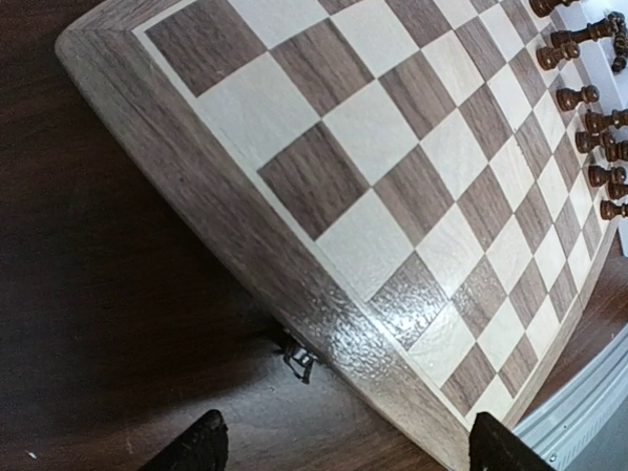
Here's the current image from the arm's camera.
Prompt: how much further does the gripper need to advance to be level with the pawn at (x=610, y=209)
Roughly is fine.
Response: 15 cm ahead.

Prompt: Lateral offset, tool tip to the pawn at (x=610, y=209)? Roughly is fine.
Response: That's 20 cm to the right.

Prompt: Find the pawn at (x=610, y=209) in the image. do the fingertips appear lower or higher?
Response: The fingertips are lower in the image.

